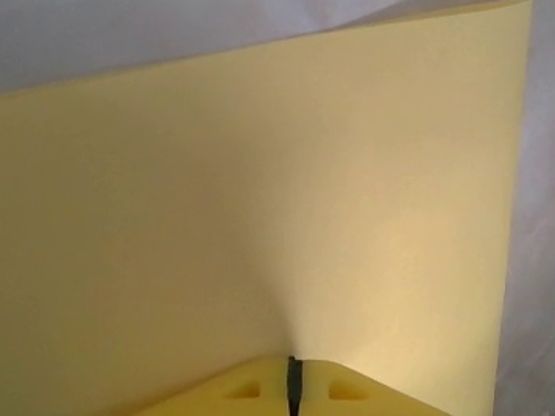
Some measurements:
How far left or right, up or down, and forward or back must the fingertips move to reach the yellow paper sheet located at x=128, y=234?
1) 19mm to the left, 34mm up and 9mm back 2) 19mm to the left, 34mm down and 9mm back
1) 19mm to the left, 34mm up and 9mm back
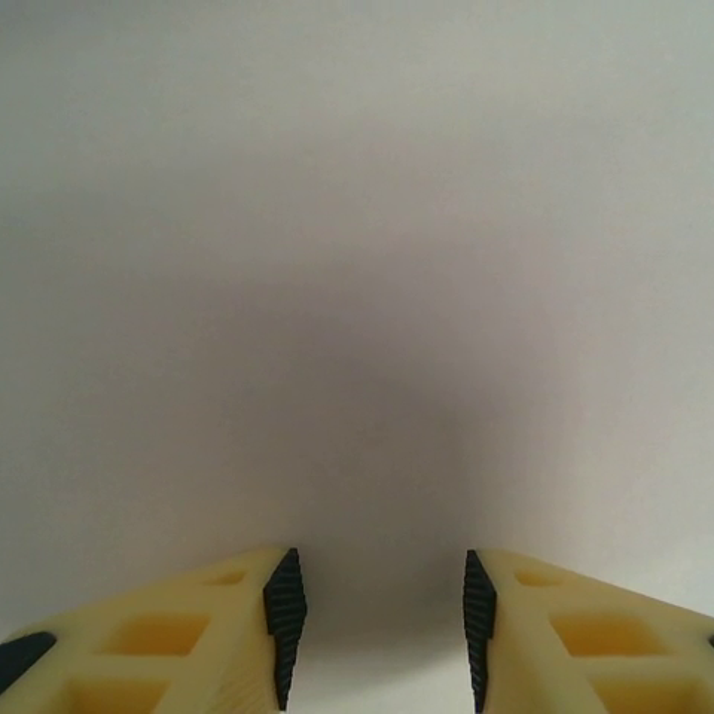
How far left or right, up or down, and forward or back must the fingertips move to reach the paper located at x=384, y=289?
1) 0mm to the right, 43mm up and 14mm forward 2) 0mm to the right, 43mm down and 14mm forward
1) 0mm to the right, 43mm up and 14mm forward
